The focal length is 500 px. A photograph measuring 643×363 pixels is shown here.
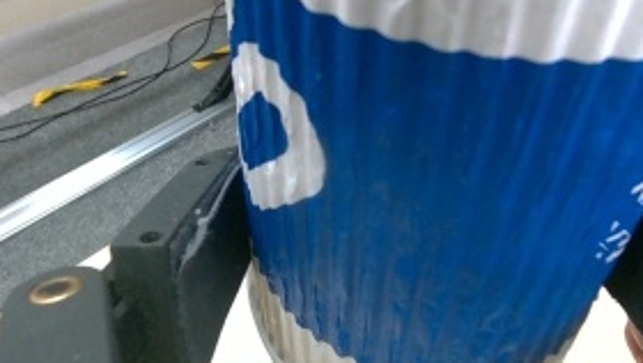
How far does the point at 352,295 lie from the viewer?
0.069m

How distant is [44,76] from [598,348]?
1.790 meters

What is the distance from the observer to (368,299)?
0.223 ft

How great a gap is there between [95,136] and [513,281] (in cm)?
164.7

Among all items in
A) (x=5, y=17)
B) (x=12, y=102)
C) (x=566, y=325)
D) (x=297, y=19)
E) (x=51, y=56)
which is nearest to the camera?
(x=297, y=19)

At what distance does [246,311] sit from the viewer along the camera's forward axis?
475 millimetres

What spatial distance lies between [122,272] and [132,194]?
1.431m

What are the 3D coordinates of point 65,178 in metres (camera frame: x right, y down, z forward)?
(-0.687, -0.013, 1.421)

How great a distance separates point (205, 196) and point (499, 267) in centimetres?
4.8

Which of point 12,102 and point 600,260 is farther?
point 12,102

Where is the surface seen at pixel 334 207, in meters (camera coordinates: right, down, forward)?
(0.002, 0.003, 0.061)

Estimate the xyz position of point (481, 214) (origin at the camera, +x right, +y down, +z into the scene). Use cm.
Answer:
(1.8, 0.4, 5.5)

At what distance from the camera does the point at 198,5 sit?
2.095 meters

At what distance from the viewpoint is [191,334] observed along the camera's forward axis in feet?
0.259

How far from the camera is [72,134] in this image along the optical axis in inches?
60.94

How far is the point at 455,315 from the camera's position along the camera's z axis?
0.215 ft

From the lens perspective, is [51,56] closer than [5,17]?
No

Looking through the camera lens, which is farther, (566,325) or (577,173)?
(566,325)

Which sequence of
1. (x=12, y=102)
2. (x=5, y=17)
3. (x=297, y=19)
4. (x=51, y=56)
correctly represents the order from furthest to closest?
(x=51, y=56), (x=12, y=102), (x=5, y=17), (x=297, y=19)

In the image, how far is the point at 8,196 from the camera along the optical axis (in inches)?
54.28

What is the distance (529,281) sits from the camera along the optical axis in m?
0.062

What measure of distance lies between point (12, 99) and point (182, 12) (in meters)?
0.718
